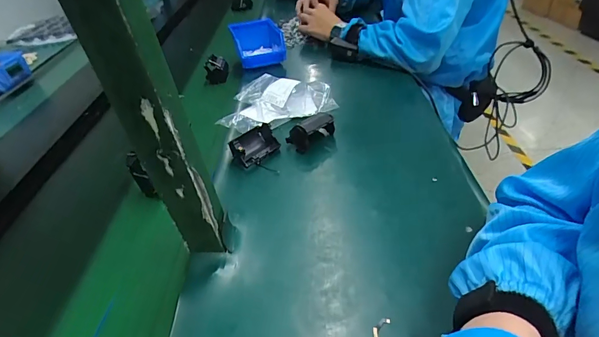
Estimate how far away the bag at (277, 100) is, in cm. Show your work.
Opposite edges: (215, 122), (329, 87)
Real size ~ 21.4 cm
Size in pixels = sqrt((329 - 215)**2 + (122 - 87)**2) = 119 px
Focal length ~ 360 px
Distance from the camera = focal length * real size / size in pixels = 360 * 21.4 / 119 = 64.7 cm
